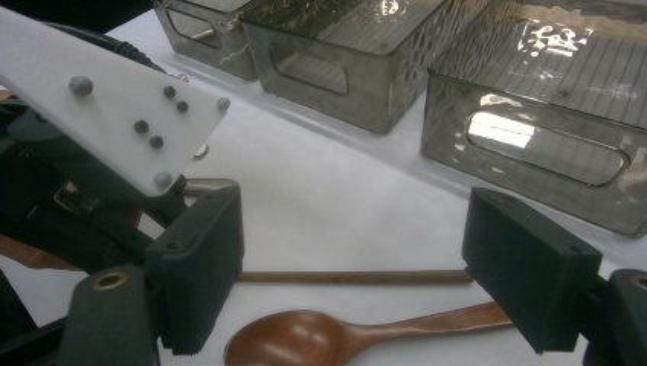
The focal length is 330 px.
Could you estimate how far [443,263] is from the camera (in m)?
0.210

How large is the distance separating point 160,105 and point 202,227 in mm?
73

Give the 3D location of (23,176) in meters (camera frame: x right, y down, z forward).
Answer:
(-0.112, -0.003, 0.123)

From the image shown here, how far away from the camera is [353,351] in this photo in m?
0.173

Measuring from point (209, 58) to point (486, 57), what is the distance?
0.295 metres

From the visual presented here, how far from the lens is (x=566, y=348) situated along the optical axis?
0.072m

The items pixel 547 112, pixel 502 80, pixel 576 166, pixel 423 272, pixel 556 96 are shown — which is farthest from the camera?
pixel 502 80

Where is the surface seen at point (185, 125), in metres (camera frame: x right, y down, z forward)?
(-0.055, -0.023, 0.133)

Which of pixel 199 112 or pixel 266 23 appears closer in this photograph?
pixel 199 112

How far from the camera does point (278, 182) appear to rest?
0.883 ft

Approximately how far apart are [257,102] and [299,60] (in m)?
0.074

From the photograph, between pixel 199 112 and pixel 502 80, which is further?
pixel 502 80

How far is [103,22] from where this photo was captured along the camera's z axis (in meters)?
0.608

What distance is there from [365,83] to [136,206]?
176 mm

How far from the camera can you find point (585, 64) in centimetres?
31.5

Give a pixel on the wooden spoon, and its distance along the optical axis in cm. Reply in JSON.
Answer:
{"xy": [321, 339], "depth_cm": 17.4}

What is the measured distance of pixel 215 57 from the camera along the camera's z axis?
1.217 ft

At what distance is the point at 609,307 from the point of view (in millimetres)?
61
